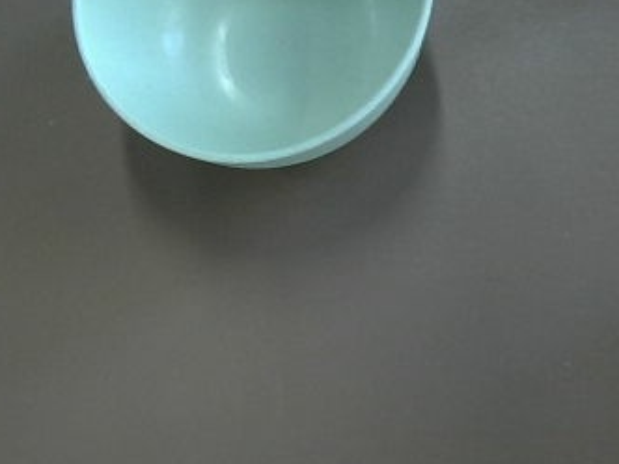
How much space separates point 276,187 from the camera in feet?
1.206

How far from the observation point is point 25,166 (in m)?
0.397

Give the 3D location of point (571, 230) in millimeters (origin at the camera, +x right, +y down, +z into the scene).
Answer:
(104, -1, 335)

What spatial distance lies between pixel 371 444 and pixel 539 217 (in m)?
0.113

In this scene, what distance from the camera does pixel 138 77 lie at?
1.151 feet

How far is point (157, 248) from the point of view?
374 millimetres

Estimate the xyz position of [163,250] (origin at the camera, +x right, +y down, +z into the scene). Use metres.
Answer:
(-0.061, 0.008, 0.374)

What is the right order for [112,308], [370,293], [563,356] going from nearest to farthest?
[563,356], [370,293], [112,308]

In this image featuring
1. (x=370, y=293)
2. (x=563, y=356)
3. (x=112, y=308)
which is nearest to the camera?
(x=563, y=356)

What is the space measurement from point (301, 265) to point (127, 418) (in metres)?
0.096

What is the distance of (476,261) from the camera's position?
0.341 meters

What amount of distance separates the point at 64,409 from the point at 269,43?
17.6 centimetres

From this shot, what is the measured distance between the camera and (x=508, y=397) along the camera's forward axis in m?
0.327

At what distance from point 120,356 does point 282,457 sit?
0.268 ft

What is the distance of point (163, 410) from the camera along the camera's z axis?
35.9 cm

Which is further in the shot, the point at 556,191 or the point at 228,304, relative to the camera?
the point at 228,304

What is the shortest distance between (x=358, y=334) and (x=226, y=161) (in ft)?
0.292

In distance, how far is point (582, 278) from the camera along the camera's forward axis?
0.330 meters

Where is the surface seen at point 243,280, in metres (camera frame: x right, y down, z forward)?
(-0.027, 0.020, 0.363)

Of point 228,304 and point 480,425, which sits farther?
point 228,304

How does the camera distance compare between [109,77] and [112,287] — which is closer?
[109,77]

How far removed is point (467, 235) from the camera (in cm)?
34.4
